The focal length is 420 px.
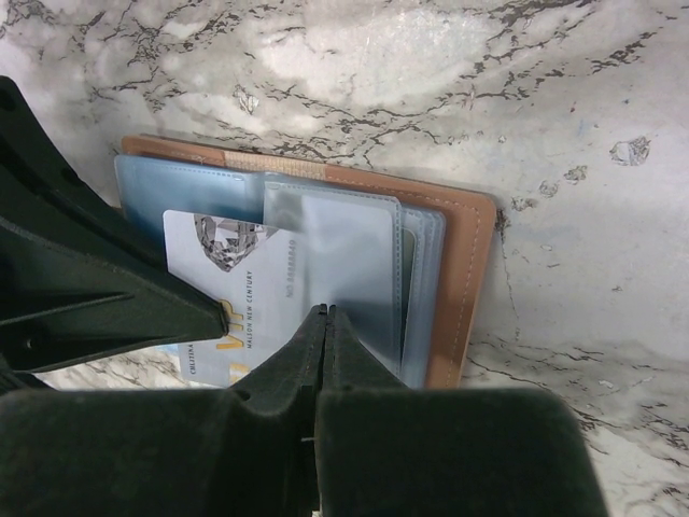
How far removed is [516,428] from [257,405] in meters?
0.048

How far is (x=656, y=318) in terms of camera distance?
0.112 meters

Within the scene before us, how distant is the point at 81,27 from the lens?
18.2 centimetres

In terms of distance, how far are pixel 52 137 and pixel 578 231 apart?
0.259m

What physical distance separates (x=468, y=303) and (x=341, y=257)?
0.043 metres

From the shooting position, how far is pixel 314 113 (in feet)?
0.462

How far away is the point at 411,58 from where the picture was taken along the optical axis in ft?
0.389

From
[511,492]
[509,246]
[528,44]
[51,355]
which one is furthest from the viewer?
[51,355]

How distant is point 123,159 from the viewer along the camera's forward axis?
16.7cm

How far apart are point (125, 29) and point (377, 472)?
0.201 metres

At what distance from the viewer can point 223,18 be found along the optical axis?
0.145 meters

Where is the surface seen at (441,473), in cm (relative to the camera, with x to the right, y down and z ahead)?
(0.7, 1.5, 2.9)

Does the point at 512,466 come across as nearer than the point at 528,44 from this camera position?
Yes

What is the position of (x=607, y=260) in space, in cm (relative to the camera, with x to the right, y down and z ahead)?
(7.0, 0.0, 11.3)

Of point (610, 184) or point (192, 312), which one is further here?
point (192, 312)

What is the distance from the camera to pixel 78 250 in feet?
0.474

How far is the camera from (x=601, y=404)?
129mm

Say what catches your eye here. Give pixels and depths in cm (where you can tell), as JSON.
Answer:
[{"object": "pale card", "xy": [210, 282], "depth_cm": 16.4}, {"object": "clear sleeve", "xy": [350, 264]}, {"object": "card holder", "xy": [465, 269], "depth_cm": 13.0}]
